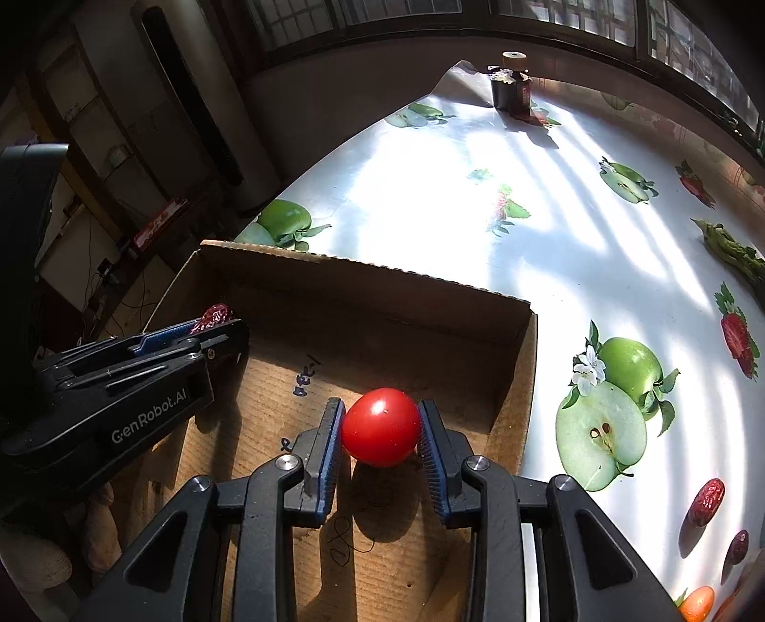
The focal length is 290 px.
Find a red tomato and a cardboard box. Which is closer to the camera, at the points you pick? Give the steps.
Red tomato: pixel (381, 426), depth ≈ 10.1 cm
Cardboard box: pixel (365, 327), depth ≈ 15.2 cm
Comparison: 10.1 < 15.2
Answer: red tomato
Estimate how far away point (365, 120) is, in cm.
113.9
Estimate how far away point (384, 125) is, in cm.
27.3
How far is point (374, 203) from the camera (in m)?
0.222
